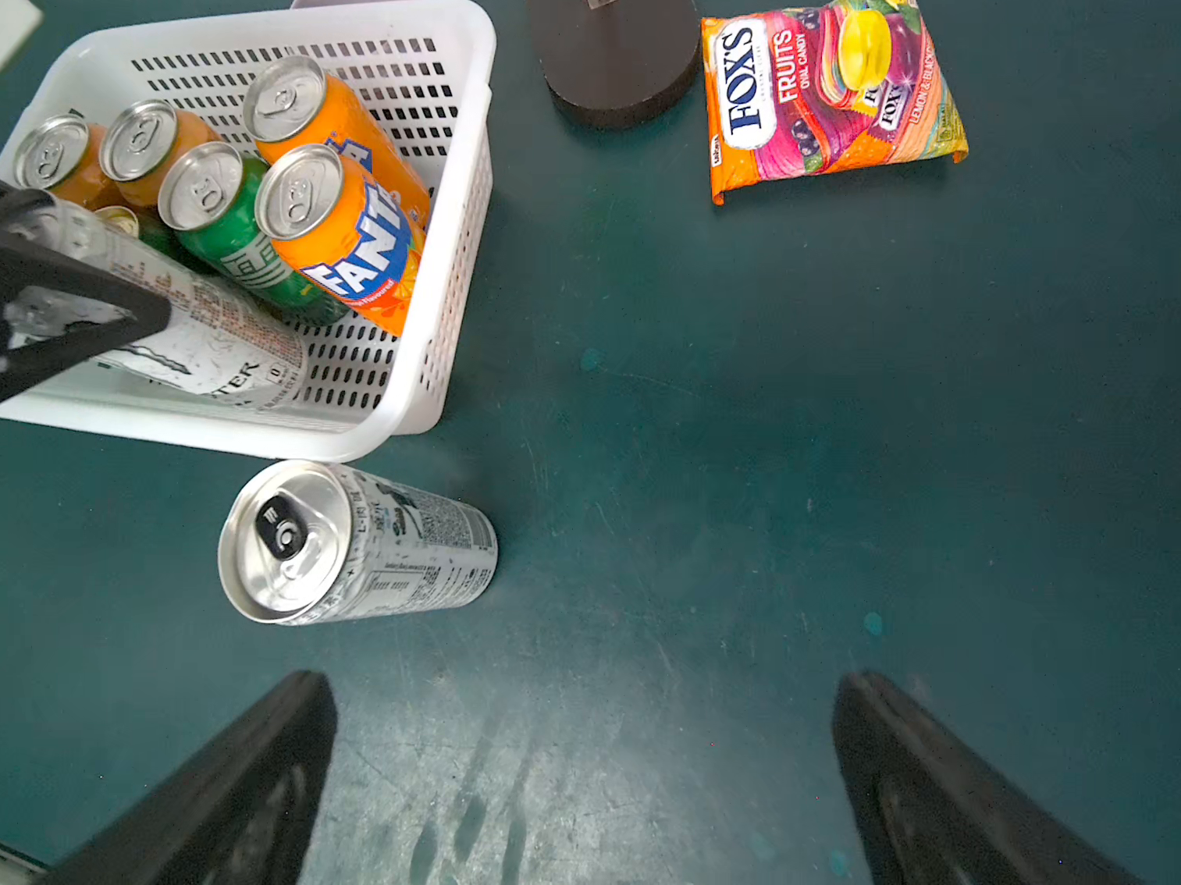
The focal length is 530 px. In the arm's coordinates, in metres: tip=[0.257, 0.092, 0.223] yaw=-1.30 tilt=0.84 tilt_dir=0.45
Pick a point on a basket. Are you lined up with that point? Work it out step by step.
Basket: pixel (328, 17)
Where the gripper would land if lowered vertically: (651, 647)
Gap right in the picture ≈ -0.184 m
Gap up in the picture ≈ 0.353 m
Picture right, in the arm's axes = (cos(yaw), sin(yaw)) = (cos(-1.30), sin(-1.30)) = (0.267, -0.964)
Picture up, in the arm's axes = (-sin(yaw), cos(yaw)) = (0.964, 0.267)
Move = gap right * picture right + gap up * picture up = -0.184 * (0.267, -0.964) + 0.353 * (0.964, 0.267) = (0.291, 0.272) m
New position = tip + move = (0.257, 0.092) + (0.291, 0.272) = (0.548, 0.364) m
Distance to move = sqrt(0.291^2 + 0.272^2) = 0.398 m
Lined up (within 0.02 m)? 0.398 >= 0.02, so no
